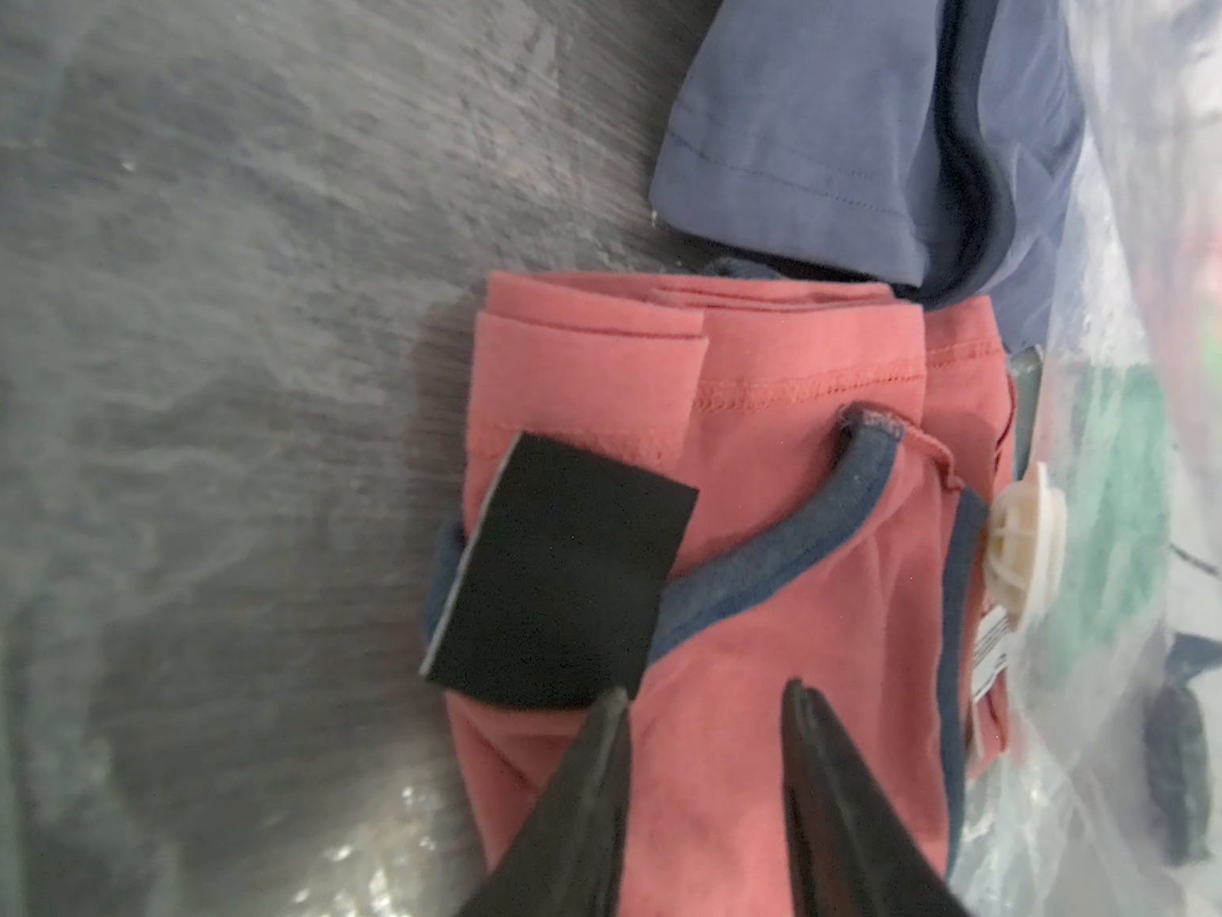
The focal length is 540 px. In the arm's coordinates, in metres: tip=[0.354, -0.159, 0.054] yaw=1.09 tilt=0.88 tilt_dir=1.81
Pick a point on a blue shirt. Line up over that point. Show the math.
Blue shirt: at (833, 124)
Spot straight below the gripper: (659, 713)
Offset right in the image ≈ 0.047 m
Offset up in the image ≈ 0.124 m
Image right, in the arm's axes = (cos(yaw), sin(yaw)) = (cos(1.09), sin(1.09)) = (0.462, 0.887)
Image up, in the arm's axes = (-sin(yaw), cos(yaw)) = (-0.887, 0.462)
Move = offset right × image right + offset up × image up = 0.047 × (0.462, 0.887) + 0.124 × (-0.887, 0.462) = (-0.088, 0.099) m
New position = tip + move = (0.354, -0.159) + (-0.088, 0.099) = (0.266, -0.060) m
Distance to move = √((-0.088)² + 0.099²) = 0.132 m
Lined up before moving (within 0.02 m)? 0.132 ≥ 0.02, so no
